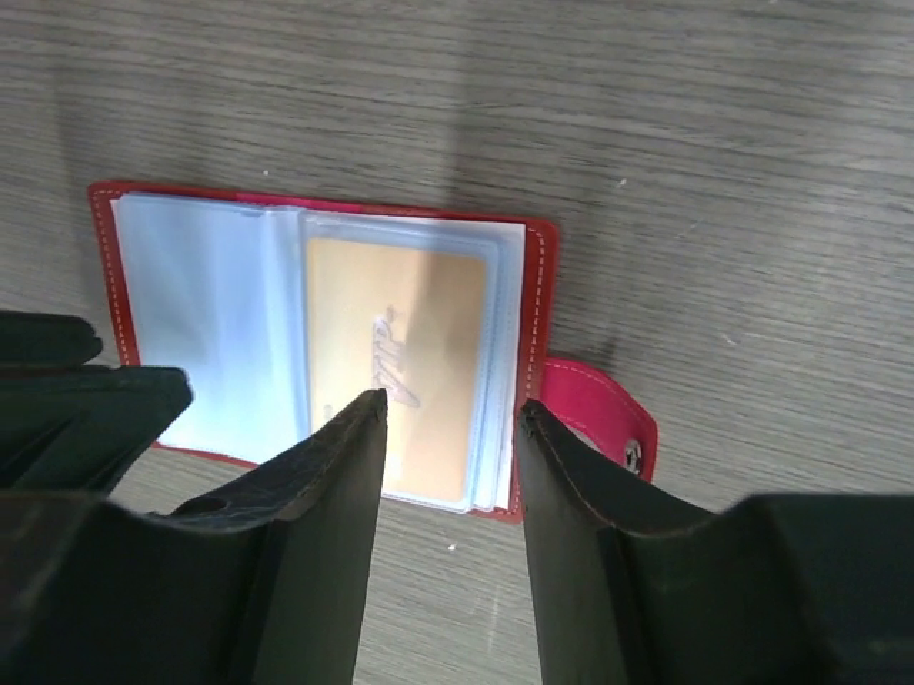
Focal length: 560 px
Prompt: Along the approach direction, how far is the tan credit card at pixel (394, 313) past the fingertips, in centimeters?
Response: 3.2 centimeters

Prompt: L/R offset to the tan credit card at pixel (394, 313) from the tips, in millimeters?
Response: left 17 millimeters

